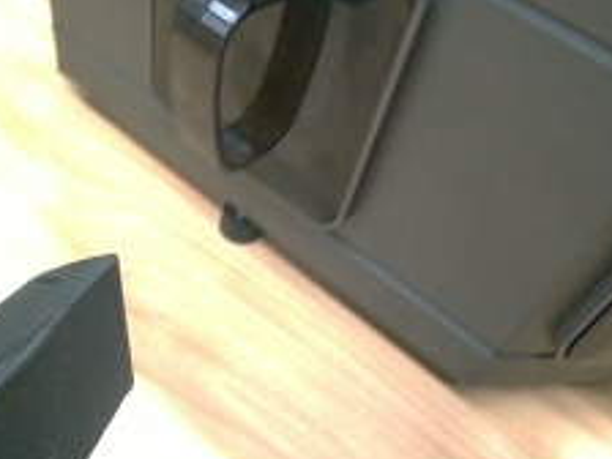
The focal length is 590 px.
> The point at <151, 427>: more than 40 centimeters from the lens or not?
nope
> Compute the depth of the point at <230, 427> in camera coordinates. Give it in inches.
6.5
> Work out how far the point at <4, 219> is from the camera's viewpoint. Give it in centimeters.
19.1
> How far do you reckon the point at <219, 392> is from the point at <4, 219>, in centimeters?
8.8
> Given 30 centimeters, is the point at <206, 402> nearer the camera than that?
yep
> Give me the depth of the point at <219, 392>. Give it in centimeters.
17.1
